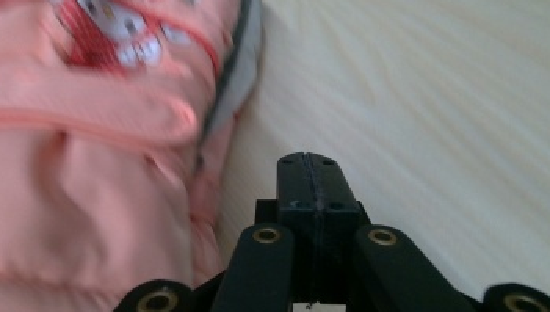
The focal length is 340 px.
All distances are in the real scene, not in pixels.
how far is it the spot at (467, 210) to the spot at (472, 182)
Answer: ~1.5 centimeters
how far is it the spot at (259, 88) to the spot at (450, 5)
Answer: ~12.8 centimeters
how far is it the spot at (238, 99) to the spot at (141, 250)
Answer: ~10.5 centimeters
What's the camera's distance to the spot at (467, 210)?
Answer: ~16.2 centimeters
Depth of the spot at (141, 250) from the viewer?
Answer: ~11.3 centimeters
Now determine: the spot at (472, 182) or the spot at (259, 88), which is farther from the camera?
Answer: the spot at (259, 88)
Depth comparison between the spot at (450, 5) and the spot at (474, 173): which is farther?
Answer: the spot at (450, 5)
